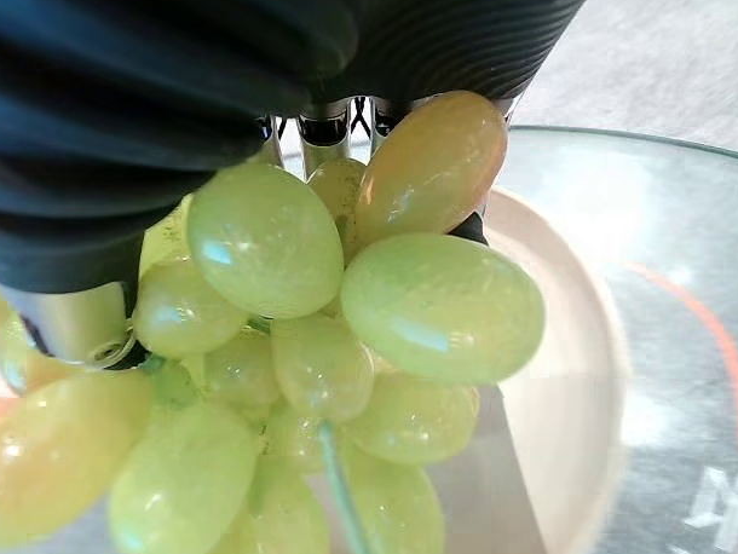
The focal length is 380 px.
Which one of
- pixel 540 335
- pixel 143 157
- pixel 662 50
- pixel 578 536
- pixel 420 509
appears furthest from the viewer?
pixel 662 50

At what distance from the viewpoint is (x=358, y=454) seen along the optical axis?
0.10 m

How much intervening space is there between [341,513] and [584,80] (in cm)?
90.2

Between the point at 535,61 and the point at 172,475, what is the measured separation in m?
0.11

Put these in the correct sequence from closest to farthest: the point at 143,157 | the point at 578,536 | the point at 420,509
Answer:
the point at 143,157, the point at 420,509, the point at 578,536

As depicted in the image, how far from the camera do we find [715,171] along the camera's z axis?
0.659 feet

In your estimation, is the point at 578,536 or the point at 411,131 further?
the point at 578,536

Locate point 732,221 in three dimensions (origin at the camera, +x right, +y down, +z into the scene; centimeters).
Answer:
(16.9, -2.5, 18.5)

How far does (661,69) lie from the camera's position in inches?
28.30

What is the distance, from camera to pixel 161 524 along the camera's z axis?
6.6 centimetres

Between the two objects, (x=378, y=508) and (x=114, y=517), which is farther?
(x=378, y=508)

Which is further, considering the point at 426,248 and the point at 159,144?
the point at 426,248

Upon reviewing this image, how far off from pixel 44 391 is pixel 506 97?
0.375 feet

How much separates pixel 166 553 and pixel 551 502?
0.13 metres

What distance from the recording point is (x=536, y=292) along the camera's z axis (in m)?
0.07

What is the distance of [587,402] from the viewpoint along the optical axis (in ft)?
0.48

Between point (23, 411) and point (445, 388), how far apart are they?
8.8 centimetres

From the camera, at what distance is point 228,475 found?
0.249ft

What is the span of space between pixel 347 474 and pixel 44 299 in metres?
0.07

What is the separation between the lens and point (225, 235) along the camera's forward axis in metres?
0.07

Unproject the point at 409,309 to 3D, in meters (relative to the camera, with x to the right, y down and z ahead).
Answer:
(0.007, 0.006, 0.071)

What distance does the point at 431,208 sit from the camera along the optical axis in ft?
0.28

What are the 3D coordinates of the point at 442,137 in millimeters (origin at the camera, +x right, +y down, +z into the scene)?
(15, -29, 83)
